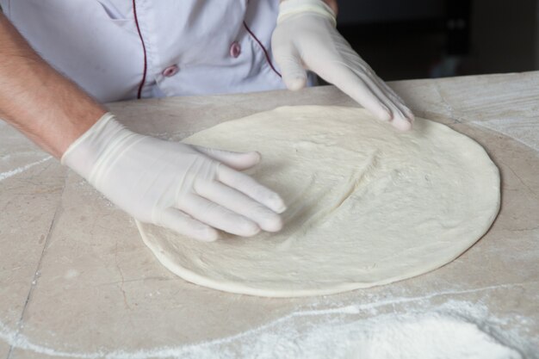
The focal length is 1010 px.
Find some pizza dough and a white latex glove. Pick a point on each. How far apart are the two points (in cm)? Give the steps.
Pizza dough: pixel (343, 204), depth ≈ 98.0 cm
White latex glove: pixel (174, 182), depth ≈ 93.6 cm
Difference in the image plane ≈ 16.2 cm
Depth difference = 98.0 - 93.6 = 4.4 cm
Straight-line distance = √(difference in the image plane² + depth difference²) = √(16.2² + 4.4²) = 16.8 cm
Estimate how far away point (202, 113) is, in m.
1.18
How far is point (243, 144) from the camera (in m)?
1.08
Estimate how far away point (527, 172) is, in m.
1.02
